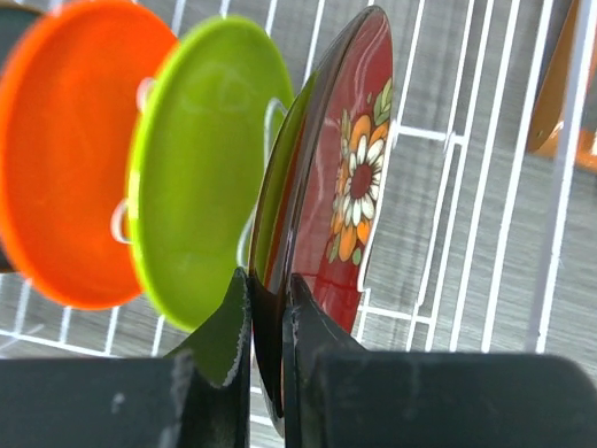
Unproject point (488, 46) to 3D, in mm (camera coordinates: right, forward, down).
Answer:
(122, 291, -114)

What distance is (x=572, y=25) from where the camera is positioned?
0.271m

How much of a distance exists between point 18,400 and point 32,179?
0.555 ft

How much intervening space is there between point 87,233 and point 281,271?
0.123 metres

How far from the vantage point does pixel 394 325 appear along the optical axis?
0.952 feet

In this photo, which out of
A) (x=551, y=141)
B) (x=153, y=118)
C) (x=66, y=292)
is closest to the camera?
(x=153, y=118)

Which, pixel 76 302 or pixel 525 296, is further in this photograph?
pixel 525 296

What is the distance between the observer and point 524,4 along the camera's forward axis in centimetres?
29.0

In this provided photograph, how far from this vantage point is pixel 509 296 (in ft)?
0.949

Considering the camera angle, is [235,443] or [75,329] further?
[75,329]

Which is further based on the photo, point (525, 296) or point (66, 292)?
point (525, 296)

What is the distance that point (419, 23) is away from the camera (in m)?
0.294

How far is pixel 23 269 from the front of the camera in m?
0.174

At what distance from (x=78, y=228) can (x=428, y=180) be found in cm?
20.7

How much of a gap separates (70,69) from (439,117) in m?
0.215

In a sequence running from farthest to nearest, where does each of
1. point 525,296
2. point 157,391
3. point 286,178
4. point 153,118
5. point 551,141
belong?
point 525,296 → point 551,141 → point 153,118 → point 286,178 → point 157,391

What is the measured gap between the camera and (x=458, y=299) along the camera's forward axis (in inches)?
11.39

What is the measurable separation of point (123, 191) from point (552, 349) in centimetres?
27.4

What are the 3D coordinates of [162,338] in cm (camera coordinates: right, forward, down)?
(-9.0, 29.5, 7.6)

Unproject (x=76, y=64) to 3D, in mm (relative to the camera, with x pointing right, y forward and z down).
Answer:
(-94, 187, -68)

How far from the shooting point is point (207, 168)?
194 mm

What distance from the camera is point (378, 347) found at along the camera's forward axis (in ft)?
0.949

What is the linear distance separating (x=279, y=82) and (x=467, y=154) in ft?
0.445
